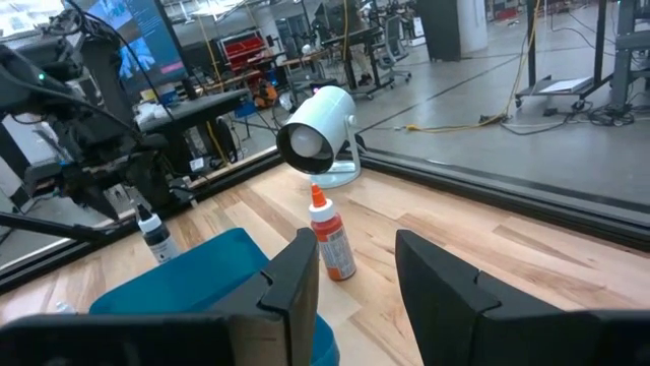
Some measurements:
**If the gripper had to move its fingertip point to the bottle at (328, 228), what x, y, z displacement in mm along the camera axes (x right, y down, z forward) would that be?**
(-8, 28, 251)

